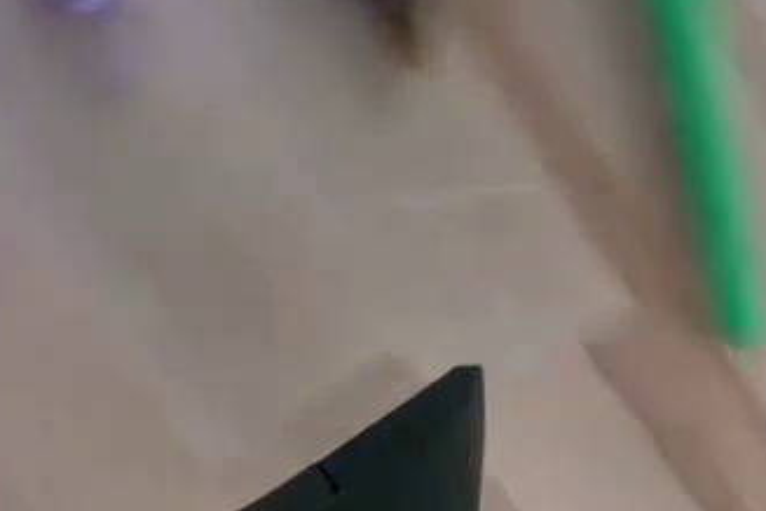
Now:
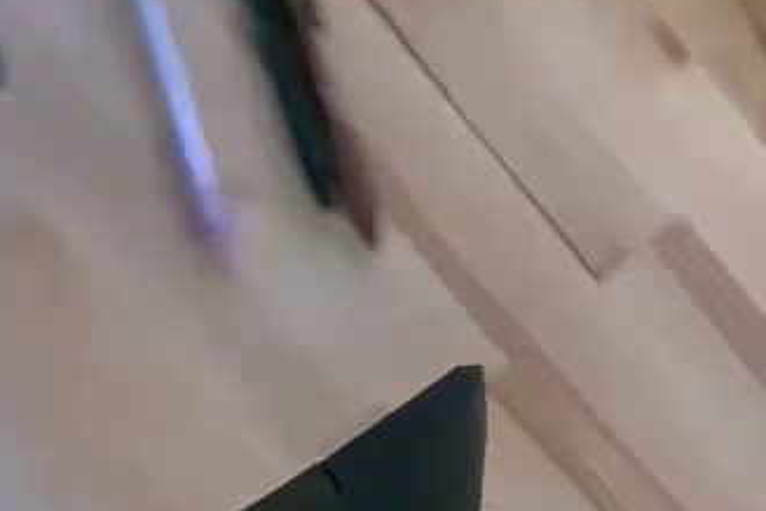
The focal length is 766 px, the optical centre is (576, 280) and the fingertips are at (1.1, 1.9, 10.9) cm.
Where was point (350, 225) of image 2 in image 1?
[369, 12]
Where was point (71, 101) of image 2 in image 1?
out of view
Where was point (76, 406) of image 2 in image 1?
out of view
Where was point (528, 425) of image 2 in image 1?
[651, 425]
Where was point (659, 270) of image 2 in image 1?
out of view
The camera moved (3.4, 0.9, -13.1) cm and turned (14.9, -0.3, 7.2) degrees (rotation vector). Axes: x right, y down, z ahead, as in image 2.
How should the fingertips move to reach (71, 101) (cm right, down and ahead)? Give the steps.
In image 1: out of view, so can't triangulate
Depth by eye ≈ 25.8 cm
Right of the camera ≈ -17.2 cm
Down from the camera ≈ -6.1 cm
From the fingertips = (right, down, depth) - fingertips = (-17.2, -6.1, 25.8) - (1.1, 1.9, 10.9) = (-18.3, -8.0, 14.9) cm
Would closing now pinch that exact spot? no
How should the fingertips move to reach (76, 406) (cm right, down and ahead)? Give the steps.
In image 1: out of view, so can't triangulate
Depth by eye ≈ 25.4 cm
Right of the camera ≈ -16.8 cm
Down from the camera ≈ 4.2 cm
From the fingertips = (right, down, depth) - fingertips = (-16.8, 4.2, 25.4) - (1.1, 1.9, 10.9) = (-17.9, 2.3, 14.5) cm
Would closing now pinch that exact spot? no
